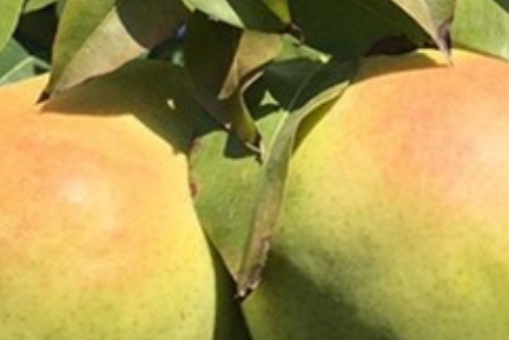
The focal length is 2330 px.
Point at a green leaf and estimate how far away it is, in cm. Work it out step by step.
Pixel: (281, 161)
Endpoints: (237, 292), (328, 62)
Span in the image = √((328 - 237)² + (292 - 62)²) = 247 px
Actual span ≈ 4.8 cm
Depth = focal length · actual span / span in the image = 2330 · 4.8 / 247 = 45.3 cm
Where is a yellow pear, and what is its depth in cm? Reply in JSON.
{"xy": [455, 269], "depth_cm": 44.1}
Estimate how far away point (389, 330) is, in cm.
44.6
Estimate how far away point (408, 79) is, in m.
0.47
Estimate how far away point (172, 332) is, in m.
0.46
